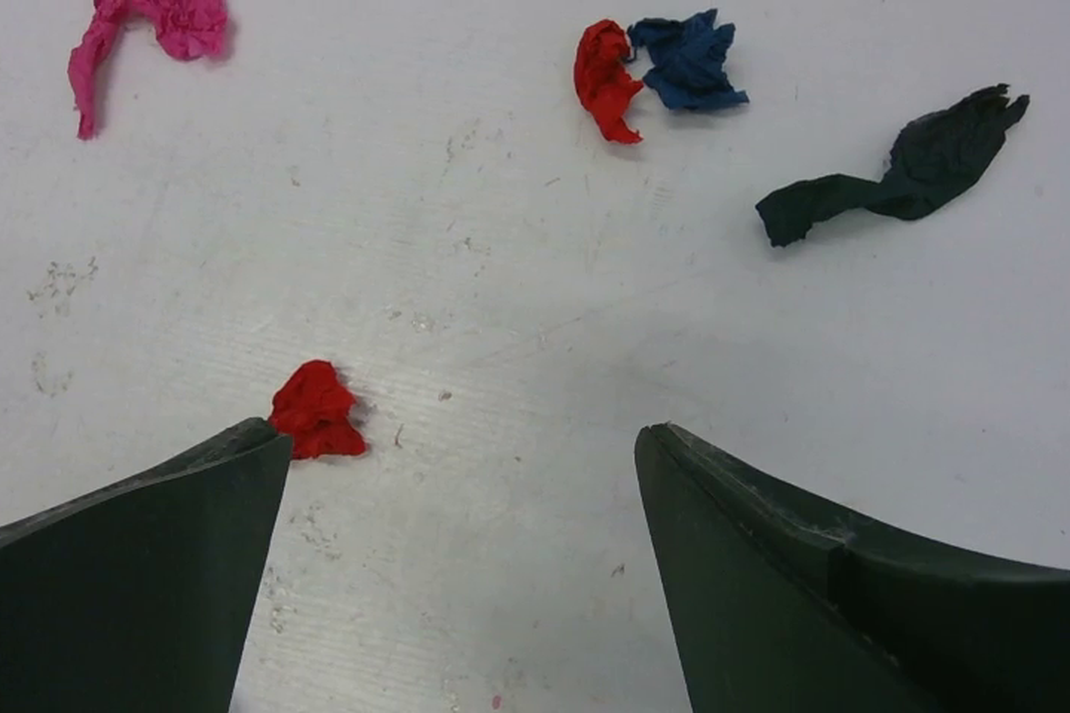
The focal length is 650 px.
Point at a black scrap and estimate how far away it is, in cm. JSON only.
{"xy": [908, 170], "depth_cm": 28.8}
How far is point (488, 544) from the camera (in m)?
0.281
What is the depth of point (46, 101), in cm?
34.2
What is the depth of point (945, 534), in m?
0.268
